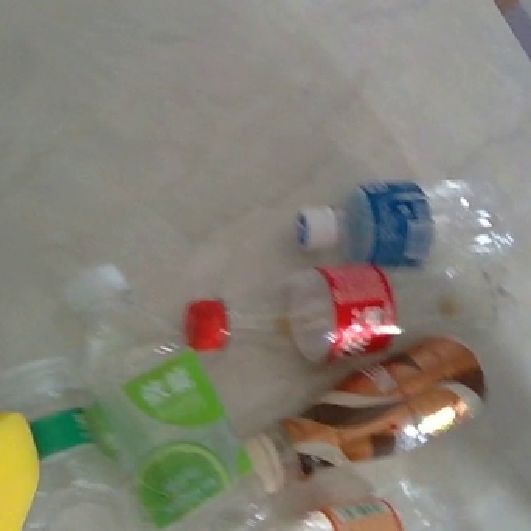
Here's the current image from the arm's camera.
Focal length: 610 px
If the white cap seen at (317, 222) is tapped gently on its left side as the camera sees it, so it shifts a bit, are the bottle seen at (399, 222) and the white cap seen at (317, 222) further apart or closer together afterwards?
A: further apart
B: closer together
=> B
Suppose the bottle seen at (399, 222) gets flicked horizontally so it leaves the picture as soon as possible. Does it go right or left?
A: right
B: left
=> A
If the length of the red cap seen at (207, 315) is found by multiplying the length of the bottle seen at (399, 222) by some factor, would a factor smaller than 1 be wrong?
A: yes
B: no
=> B
Suppose the right arm holds the bottle seen at (399, 222) and the left arm holds the red cap seen at (207, 315), each across its width. Which arm has its fingers closer together, right arm or left arm?
A: left arm
B: right arm
=> A
To keep the red cap seen at (207, 315) from colliding with the white cap seen at (317, 222), which sideways direction in the image should it not be moved, left or right?
A: right
B: left
=> A
